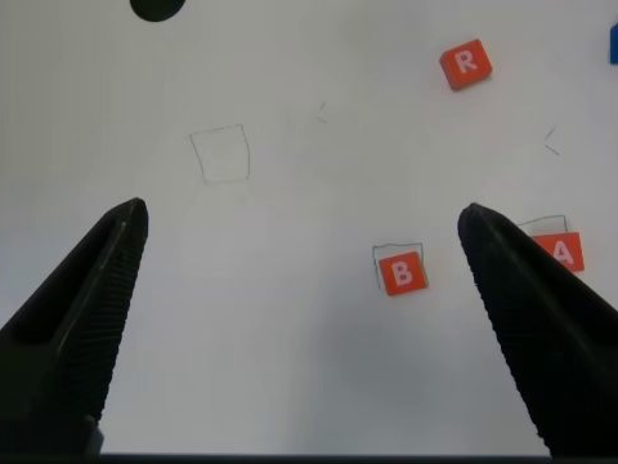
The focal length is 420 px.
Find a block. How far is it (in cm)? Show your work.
Location: (465, 62)
Edge pixels: (446, 73), (486, 56)
Apparent size = √((486 − 446)² + (73 − 56)²) = 43 px
Physical size ≈ 3.2 cm
Distance from the camera = focal length × physical size / apparent size = 420 × 3.2 / 43 = 31.3 cm
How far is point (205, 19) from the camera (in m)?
0.382
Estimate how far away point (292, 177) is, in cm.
36.0
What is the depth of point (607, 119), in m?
0.323
